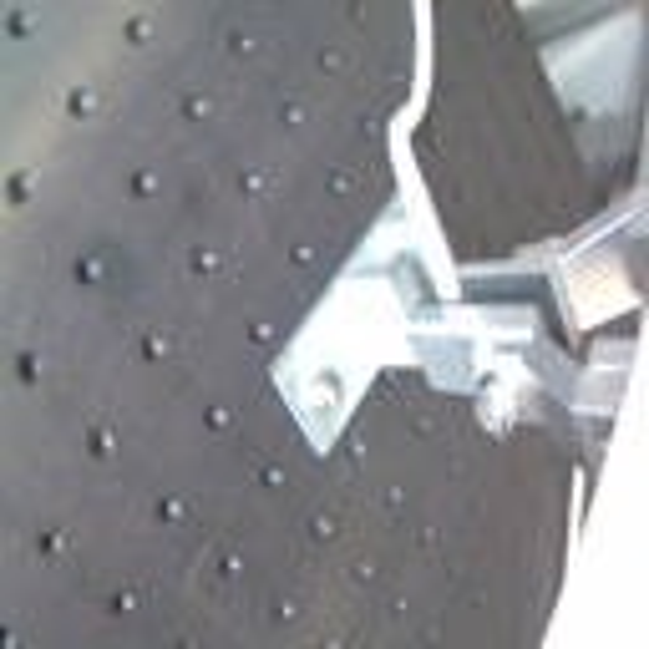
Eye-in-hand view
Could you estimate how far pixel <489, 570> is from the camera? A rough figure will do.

24 centimeters.

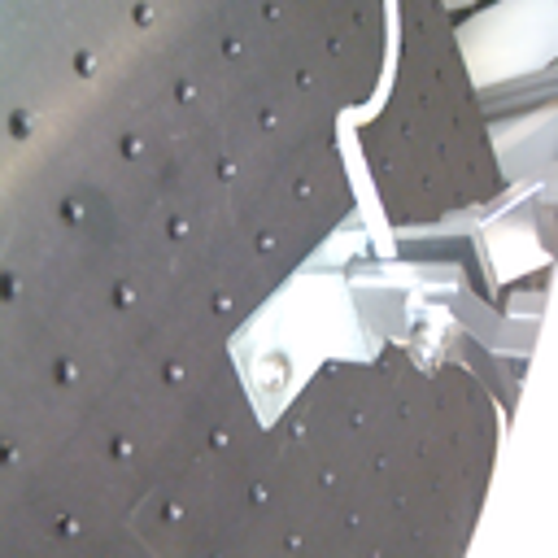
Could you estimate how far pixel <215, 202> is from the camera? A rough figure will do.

15 centimeters.

